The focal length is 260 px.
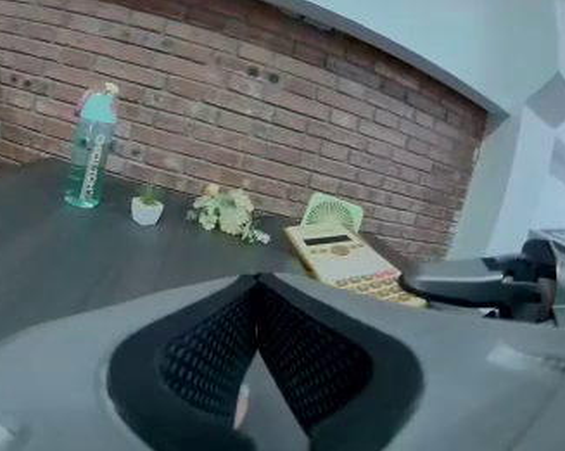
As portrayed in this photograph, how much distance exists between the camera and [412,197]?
3.498ft

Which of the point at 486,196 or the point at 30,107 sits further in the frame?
the point at 486,196

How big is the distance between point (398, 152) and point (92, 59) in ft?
3.800

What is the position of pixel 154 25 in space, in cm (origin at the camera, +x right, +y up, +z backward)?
(-40.1, 60.0, -58.6)

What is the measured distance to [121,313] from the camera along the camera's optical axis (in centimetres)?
8.0

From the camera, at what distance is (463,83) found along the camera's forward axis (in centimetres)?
79.6

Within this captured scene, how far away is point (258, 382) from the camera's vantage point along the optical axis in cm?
29.6

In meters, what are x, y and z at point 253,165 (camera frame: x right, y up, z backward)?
(-0.097, 0.197, -0.840)

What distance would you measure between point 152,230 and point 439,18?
1.137m

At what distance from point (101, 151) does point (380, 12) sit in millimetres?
888

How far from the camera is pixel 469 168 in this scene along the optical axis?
1.112m

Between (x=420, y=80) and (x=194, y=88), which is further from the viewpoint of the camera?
(x=420, y=80)

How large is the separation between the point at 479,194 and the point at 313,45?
1.034 meters

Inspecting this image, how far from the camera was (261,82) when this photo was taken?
0.743 m

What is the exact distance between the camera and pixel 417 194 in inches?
42.01

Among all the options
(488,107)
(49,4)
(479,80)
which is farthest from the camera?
(488,107)

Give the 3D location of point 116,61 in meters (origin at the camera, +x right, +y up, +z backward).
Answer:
(-0.521, 0.481, -0.602)

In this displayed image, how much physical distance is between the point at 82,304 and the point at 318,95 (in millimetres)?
845

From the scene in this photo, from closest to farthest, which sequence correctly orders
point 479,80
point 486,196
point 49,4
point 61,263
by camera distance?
point 61,263 < point 49,4 < point 479,80 < point 486,196

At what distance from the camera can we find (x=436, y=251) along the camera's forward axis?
122.6 centimetres

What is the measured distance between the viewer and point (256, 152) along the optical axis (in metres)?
0.828

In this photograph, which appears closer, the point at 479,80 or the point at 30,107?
the point at 30,107

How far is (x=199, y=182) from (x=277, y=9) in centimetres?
64.2
